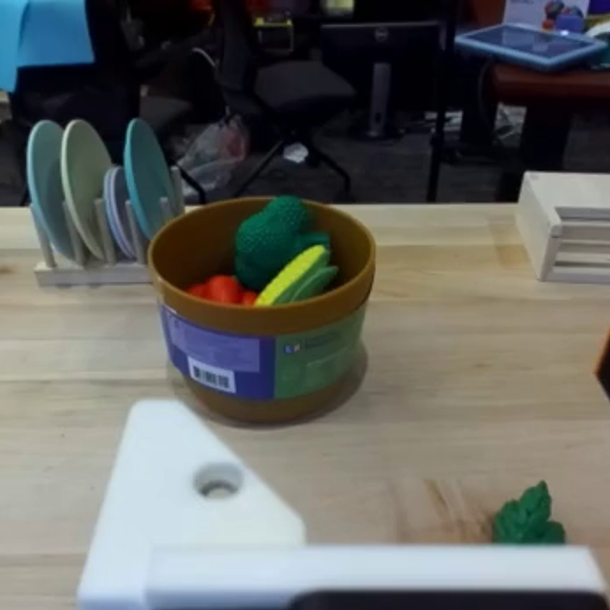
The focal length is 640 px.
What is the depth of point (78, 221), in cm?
49.5
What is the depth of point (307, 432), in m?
0.402
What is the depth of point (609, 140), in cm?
314.0
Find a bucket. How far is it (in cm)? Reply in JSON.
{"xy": [265, 335], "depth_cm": 35.3}
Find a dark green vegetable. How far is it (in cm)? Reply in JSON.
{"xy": [526, 517], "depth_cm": 31.8}
